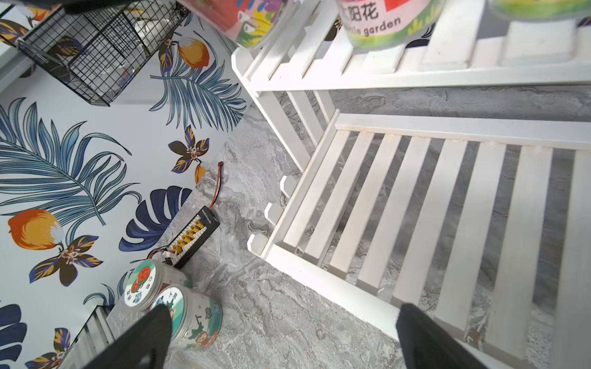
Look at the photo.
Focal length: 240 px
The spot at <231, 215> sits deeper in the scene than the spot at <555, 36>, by 422 millimeters.
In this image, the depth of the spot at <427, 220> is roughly 224 millimeters.
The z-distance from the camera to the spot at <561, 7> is 95 millimeters.
